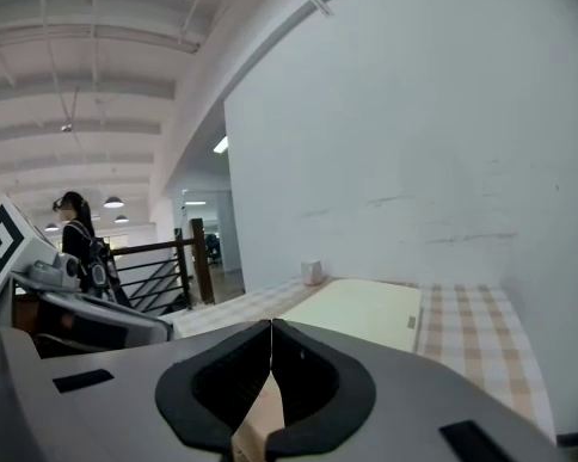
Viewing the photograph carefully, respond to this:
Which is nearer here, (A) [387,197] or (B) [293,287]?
(A) [387,197]

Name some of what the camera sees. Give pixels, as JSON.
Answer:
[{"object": "person", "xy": [78, 234]}]

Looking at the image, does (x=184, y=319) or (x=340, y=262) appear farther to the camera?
(x=340, y=262)

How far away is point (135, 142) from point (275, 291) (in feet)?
16.273

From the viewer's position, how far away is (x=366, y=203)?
22.52 inches

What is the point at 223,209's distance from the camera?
4231mm

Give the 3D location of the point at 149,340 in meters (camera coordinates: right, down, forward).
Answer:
(-0.097, 0.080, 0.094)

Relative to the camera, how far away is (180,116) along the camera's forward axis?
1884mm

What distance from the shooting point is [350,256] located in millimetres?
631

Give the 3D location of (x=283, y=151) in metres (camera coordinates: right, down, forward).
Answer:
(-0.020, -0.373, 0.801)

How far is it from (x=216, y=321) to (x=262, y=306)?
0.157m

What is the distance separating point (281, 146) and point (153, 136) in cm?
431.1

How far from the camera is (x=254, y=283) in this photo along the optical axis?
1096 mm

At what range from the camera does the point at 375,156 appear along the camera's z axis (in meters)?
0.527

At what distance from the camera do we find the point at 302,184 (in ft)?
2.455

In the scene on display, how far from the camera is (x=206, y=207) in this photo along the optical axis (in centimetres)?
417.1

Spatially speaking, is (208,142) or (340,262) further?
(208,142)

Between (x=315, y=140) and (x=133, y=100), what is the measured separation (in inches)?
146.59
